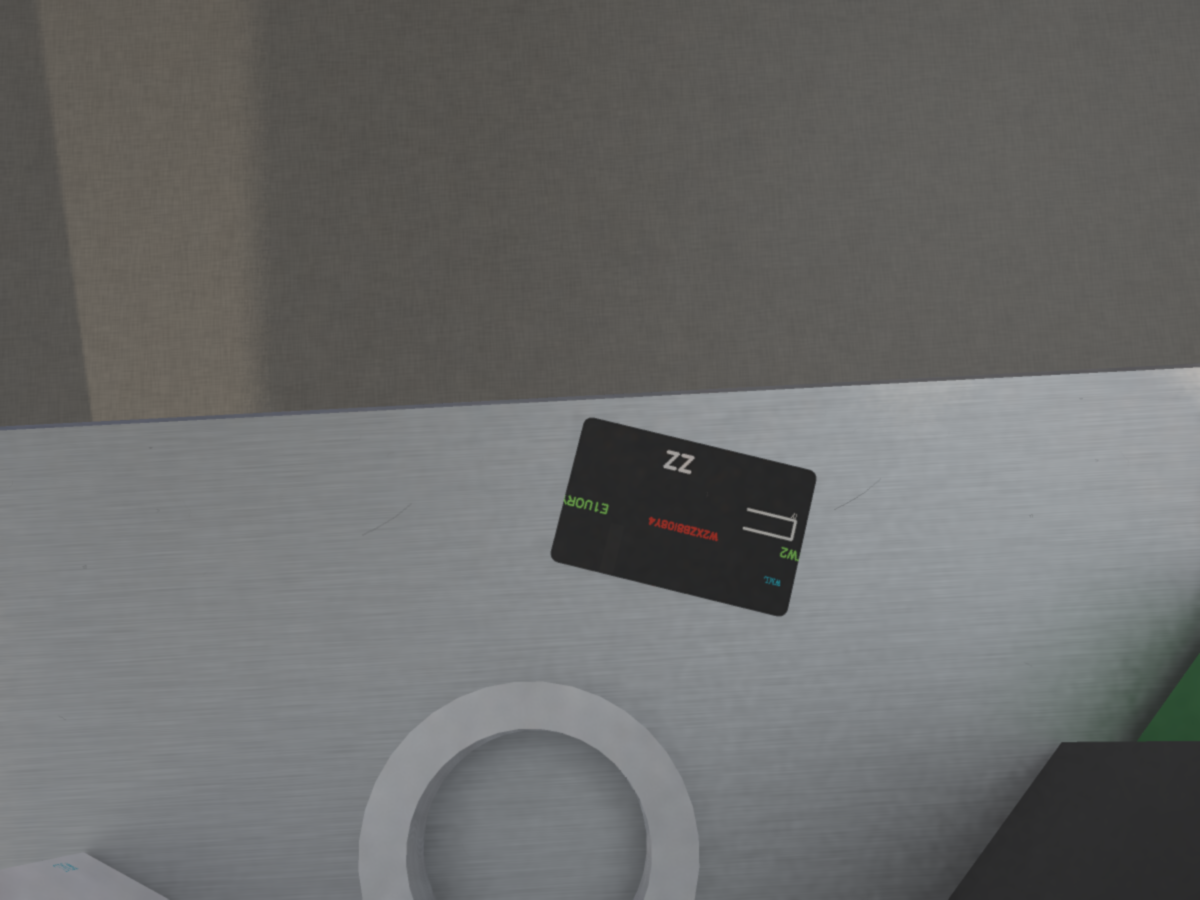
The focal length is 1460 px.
Input: distance from the card near 684,516 to point 976,373? [inches] A rough figure will do.
Output: Roughly 40 inches.
Input: distance from point 741,576 to point 691,882? [inches] A rough figure will do.
Output: Roughly 4 inches.
Input: distance from point 681,785 to point 1016,853? [inches] A rough figure will do.
Output: Roughly 4 inches.
Input: distance from point 254,503 to point 807,476? [inches] A rough figure will do.
Output: Roughly 8 inches.
Input: Which is the closer of the two, point 807,476 or point 691,882?
Output: Point 691,882.
